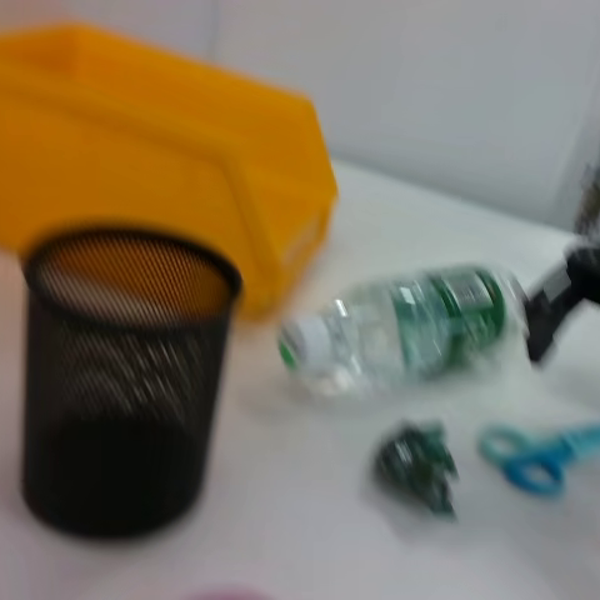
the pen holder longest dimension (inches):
5.0
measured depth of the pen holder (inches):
11.0
